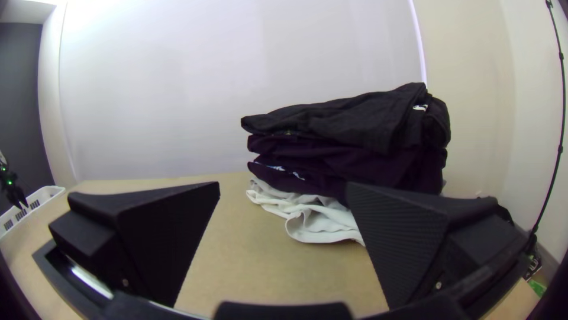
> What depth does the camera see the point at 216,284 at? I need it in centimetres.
Estimated at 19.2 centimeters.
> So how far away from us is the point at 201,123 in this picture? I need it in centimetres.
It's roughly 66.8 centimeters from the lens.
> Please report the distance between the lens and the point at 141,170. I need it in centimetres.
It's about 70.4 centimeters away.
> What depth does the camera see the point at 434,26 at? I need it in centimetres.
Roughly 57.8 centimeters from the viewpoint.
